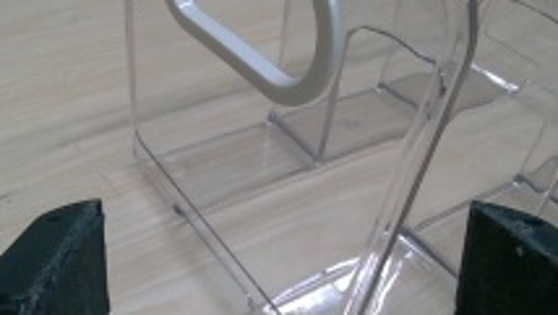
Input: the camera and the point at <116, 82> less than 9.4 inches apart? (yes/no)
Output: no
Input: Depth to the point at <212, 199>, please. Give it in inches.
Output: 10.1
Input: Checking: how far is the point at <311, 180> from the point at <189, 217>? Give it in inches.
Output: 2.5
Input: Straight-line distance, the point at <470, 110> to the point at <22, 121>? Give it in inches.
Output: 9.9
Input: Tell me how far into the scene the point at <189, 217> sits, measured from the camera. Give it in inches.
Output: 9.7
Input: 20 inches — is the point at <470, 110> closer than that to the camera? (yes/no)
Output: yes
